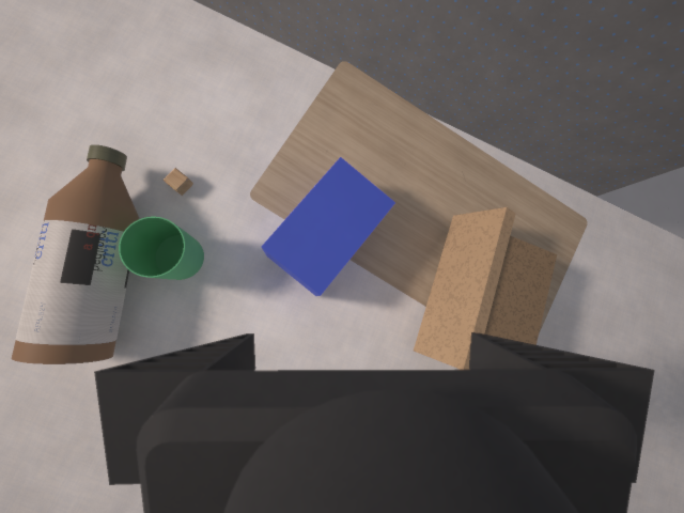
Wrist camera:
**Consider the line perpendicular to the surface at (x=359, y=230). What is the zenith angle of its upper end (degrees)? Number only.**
0

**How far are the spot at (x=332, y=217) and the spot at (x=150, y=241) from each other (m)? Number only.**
0.18

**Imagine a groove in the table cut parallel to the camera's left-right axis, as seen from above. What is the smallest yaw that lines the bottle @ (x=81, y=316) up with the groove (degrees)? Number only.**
85

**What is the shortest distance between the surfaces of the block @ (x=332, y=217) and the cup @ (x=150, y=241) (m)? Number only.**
0.06

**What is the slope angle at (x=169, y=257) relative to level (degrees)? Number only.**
0

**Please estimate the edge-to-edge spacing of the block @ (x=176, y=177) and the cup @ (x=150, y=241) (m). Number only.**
0.04

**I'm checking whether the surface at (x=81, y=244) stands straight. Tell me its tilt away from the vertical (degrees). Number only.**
68

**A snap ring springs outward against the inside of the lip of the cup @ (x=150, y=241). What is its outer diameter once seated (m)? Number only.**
0.05

